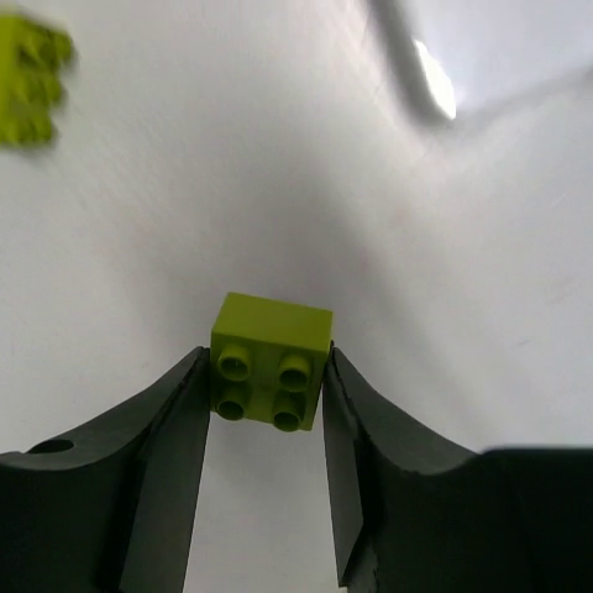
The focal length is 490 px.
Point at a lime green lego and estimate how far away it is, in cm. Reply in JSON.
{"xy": [269, 345], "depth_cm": 12.8}
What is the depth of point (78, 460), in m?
0.063
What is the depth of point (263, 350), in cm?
13.0
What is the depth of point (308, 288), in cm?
21.7
